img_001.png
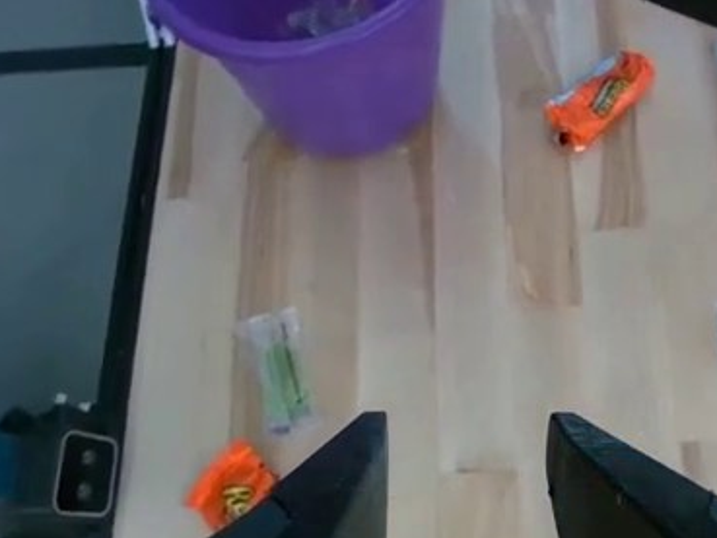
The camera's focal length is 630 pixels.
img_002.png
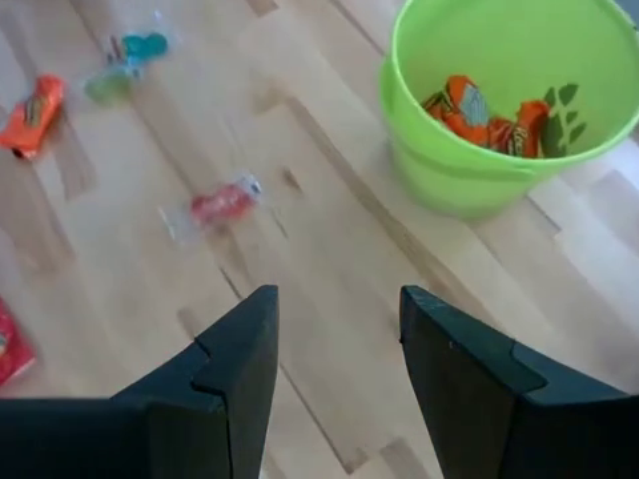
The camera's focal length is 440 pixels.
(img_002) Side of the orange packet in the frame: left.
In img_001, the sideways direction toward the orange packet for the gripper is right.
